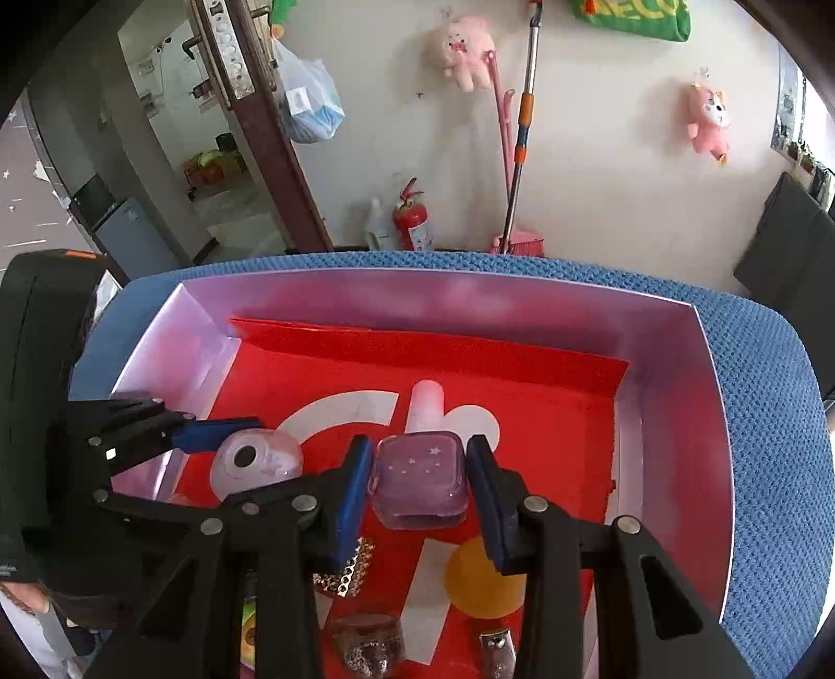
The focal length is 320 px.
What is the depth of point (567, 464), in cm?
13.6
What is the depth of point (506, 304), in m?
0.134
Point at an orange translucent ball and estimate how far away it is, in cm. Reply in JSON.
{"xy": [484, 585], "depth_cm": 10.2}
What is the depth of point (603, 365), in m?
0.136
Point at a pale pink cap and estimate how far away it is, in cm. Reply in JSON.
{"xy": [426, 407], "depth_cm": 13.9}
